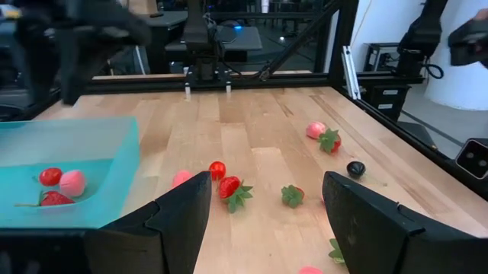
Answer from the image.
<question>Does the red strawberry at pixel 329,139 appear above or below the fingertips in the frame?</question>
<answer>The red strawberry at pixel 329,139 appears above the fingertips in the frame.</answer>
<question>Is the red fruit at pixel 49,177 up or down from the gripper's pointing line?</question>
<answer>To aim directly at the red fruit at pixel 49,177, the end effector must shift, in its own frame, down.</answer>
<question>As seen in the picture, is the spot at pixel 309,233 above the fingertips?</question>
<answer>No.</answer>
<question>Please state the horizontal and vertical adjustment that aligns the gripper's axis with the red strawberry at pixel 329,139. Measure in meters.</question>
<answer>It's 0.122 m to the right and 0.079 m down in the gripper's frame.</answer>
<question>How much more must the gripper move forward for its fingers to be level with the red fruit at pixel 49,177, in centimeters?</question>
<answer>Close to 17.8 cm.</answer>
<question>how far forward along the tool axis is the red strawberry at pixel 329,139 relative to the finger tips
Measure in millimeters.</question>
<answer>Something like 274 mm.</answer>
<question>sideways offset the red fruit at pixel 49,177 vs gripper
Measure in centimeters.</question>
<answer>Just about 26.1 cm to the left.</answer>
